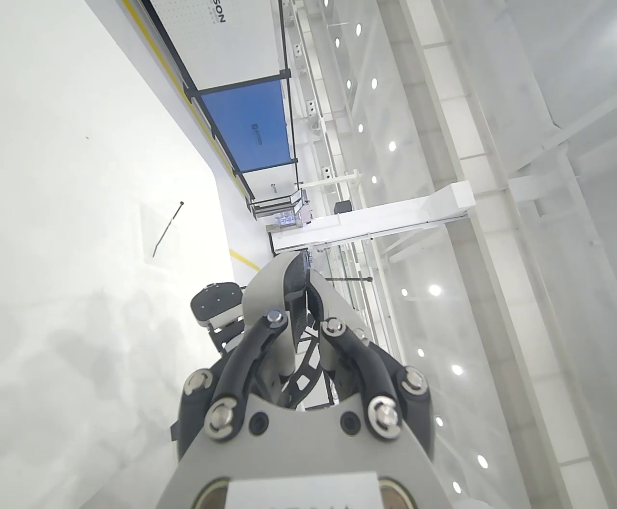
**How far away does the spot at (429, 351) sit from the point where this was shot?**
Approx. 3.72 meters

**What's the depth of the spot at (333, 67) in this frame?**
Approx. 4.65 meters

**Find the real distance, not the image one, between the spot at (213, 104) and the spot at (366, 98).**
Approx. 3.47 meters

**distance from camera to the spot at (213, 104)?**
Approx. 1.77 meters

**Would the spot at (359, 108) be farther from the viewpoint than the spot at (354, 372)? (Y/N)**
Y

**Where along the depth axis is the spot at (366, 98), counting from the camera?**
Approx. 4.06 meters

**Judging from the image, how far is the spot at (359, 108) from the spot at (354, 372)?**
Approx. 5.29 meters

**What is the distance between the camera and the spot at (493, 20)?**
Approx. 2.51 meters

